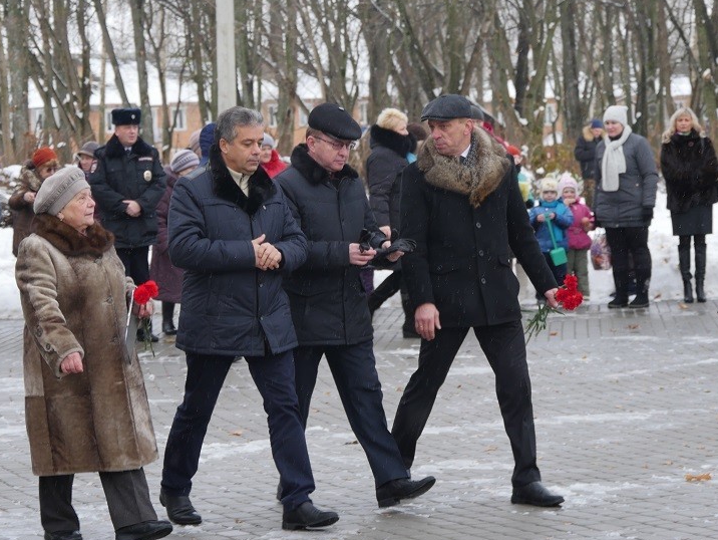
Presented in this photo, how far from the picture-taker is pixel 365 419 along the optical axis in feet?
24.9

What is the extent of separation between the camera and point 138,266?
1439 centimetres

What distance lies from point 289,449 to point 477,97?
46.6 metres

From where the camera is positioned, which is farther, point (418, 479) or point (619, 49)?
point (619, 49)

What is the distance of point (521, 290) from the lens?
17.2 metres

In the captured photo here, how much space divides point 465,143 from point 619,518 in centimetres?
192

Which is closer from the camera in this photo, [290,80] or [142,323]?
[142,323]

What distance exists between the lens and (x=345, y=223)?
7.63 m

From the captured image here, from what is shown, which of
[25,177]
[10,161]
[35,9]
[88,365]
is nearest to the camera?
[88,365]

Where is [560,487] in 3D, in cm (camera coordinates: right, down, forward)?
(102, 110, 810)

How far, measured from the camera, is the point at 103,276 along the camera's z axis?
699 centimetres

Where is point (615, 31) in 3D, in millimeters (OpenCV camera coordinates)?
(9108, -8466, 56735)

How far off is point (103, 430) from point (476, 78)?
48141 millimetres

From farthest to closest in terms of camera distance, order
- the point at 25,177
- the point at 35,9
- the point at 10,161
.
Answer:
the point at 35,9 → the point at 10,161 → the point at 25,177

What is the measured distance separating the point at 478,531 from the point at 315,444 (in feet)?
8.75

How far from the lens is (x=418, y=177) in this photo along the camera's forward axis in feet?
25.5

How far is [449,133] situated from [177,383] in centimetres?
519

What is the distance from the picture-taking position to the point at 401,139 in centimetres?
1345

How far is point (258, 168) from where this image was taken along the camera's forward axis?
24.0 ft

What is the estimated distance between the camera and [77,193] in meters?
7.00

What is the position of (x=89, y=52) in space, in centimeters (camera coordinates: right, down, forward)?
(-694, -560, 4116)

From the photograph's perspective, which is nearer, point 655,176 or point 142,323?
point 142,323

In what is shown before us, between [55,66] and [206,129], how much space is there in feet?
96.0
